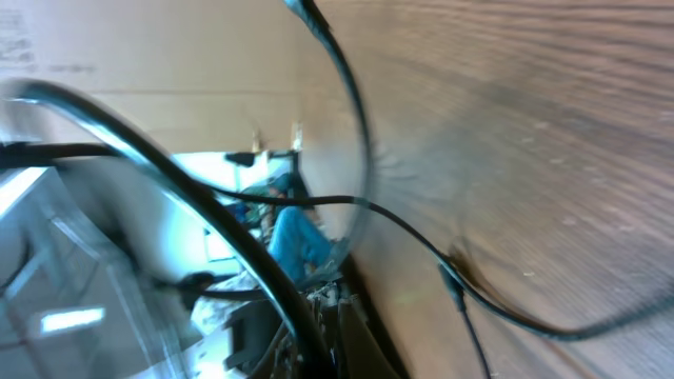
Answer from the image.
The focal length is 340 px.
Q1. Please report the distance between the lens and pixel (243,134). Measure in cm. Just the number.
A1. 85.5

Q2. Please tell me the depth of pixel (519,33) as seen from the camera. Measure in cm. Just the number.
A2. 17.9

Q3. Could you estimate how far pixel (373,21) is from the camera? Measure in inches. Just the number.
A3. 14.2

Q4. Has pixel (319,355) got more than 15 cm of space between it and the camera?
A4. no

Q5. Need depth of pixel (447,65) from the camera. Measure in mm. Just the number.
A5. 242

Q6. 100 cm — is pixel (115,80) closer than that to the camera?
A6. yes

